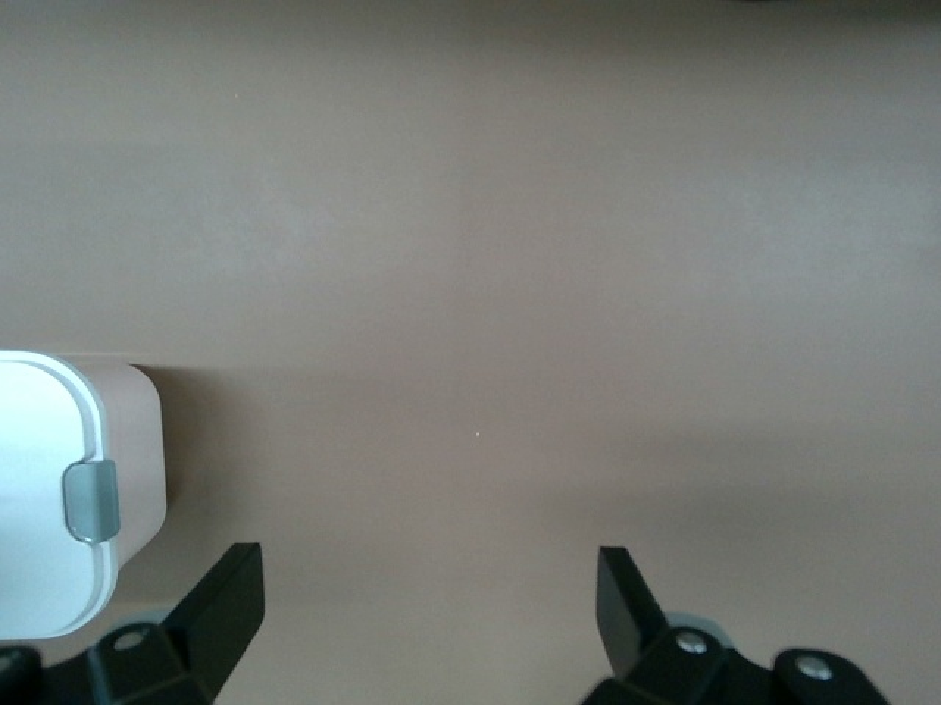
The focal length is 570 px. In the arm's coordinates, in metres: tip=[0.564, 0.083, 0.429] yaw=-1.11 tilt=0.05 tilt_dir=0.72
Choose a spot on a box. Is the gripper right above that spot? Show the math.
Box: pixel (52, 485)
Going straight down, the gripper lands at: (465, 385)
Offset right in the image: about -0.325 m
Offset up in the image: about -0.058 m
Image right, in the arm's axes = (cos(yaw), sin(yaw)) = (cos(-1.11), sin(-1.11)) = (0.445, -0.896)
Image up, in the arm's axes = (-sin(yaw), cos(yaw)) = (0.896, 0.445)
Move = offset right * image right + offset up * image up = -0.325 * (0.445, -0.896) + (-0.058) * (0.896, 0.445) = (-0.197, 0.265) m
Goal = tip + move = (0.564, 0.083) + (-0.197, 0.265) = (0.367, 0.348) m
Length of the move = sqrt((-0.197)^2 + 0.265^2) = 0.330 m
Lined up (within 0.02 m)? 0.330 >= 0.02, so no
